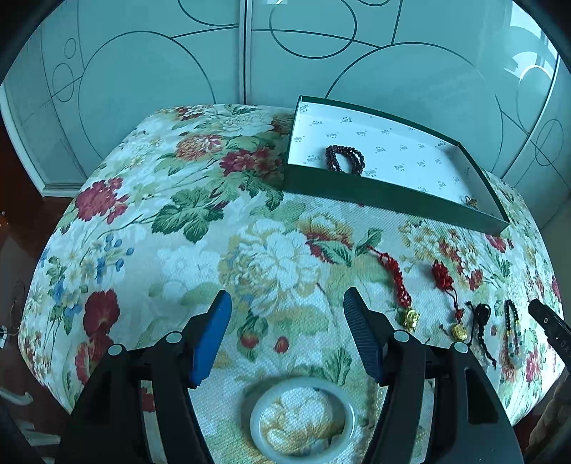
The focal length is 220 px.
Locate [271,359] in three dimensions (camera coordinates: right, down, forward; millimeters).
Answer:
(-11, 81, 132)

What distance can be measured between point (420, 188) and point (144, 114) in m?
0.60

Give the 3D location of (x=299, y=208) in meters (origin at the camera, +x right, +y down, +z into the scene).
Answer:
(0.011, -0.029, 0.207)

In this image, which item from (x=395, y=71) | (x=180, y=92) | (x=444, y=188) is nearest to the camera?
(x=444, y=188)

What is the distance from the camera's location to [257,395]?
11.7cm

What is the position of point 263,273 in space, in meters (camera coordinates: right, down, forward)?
(-0.019, 0.027, 0.167)

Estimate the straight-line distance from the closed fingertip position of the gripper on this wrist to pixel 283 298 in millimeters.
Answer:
28

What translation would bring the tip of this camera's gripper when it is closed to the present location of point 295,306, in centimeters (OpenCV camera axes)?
(0.6, 1.5, 2.4)

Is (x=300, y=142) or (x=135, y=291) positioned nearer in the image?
(x=135, y=291)

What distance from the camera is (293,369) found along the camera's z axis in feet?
0.42

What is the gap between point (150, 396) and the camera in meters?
0.10

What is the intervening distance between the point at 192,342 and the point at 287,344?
0.08m

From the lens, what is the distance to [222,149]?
0.26 meters

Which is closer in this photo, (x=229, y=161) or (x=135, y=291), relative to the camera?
(x=135, y=291)

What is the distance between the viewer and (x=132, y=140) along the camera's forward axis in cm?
26.9

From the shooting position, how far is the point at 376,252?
0.596 feet

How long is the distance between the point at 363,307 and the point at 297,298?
0.07 metres

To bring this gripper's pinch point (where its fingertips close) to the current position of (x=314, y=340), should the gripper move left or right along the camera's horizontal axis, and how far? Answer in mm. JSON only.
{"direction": "right", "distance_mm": 19}

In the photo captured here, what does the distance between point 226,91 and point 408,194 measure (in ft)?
1.29

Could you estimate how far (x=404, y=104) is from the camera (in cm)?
32.9

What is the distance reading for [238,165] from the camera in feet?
0.78

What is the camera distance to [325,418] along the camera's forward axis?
4.28 inches

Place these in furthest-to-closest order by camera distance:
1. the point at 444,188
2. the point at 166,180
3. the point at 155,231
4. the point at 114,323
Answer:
the point at 444,188
the point at 166,180
the point at 155,231
the point at 114,323

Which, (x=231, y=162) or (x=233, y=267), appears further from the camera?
(x=231, y=162)

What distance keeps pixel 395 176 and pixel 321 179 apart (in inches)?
4.97

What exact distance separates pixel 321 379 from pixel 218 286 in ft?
0.33

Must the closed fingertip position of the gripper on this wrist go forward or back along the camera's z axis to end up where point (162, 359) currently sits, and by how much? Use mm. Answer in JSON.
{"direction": "back", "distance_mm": 72}
